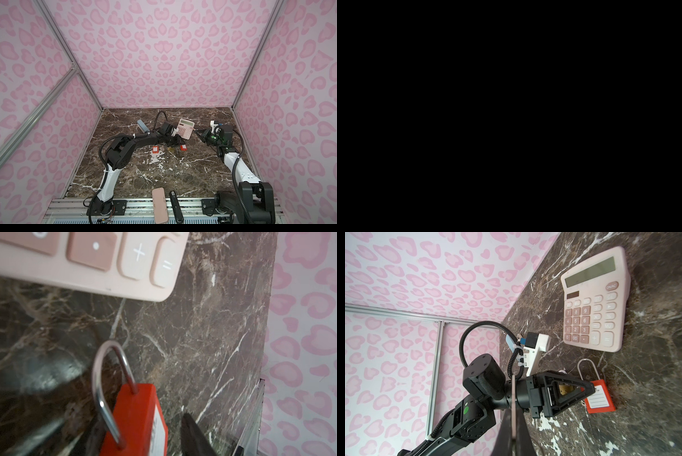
(1) What is the current distance between the fingertips and the red padlock at [133, 428]?
Solution: 0.8 centimetres
